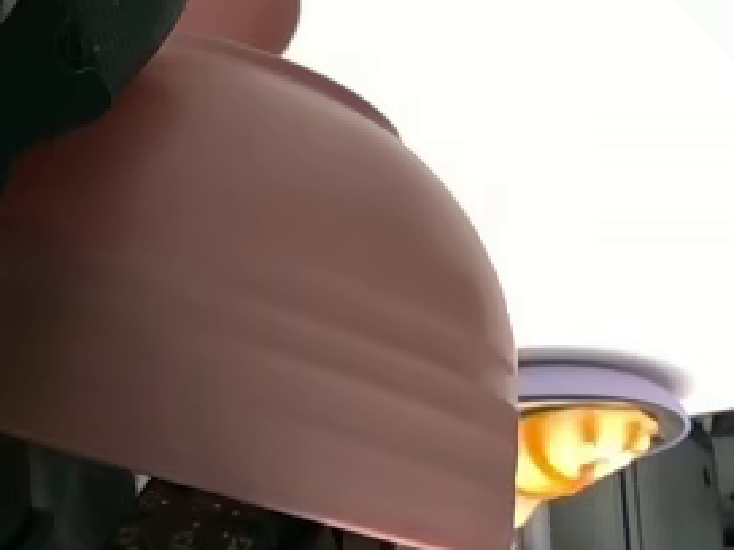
| 3D distance between the spot at pixel (630,252) and the spot at pixel (678,368) | 167 mm. |
| distance camera to the spot at pixel (630,252) | 492 mm. |
| spatial distance the spot at pixel (719,136) to the spot at pixel (44,31) | 347 mm. |
| the spot at pixel (589,300) camera range | 544 mm. |
| the spot at pixel (678,368) distance from viewpoint | 633 mm. |
| depth reading for the spot at pixel (719,136) | 404 mm. |
| dist the spot at pixel (684,486) to the spot at pixel (589,300) | 1791 mm. |
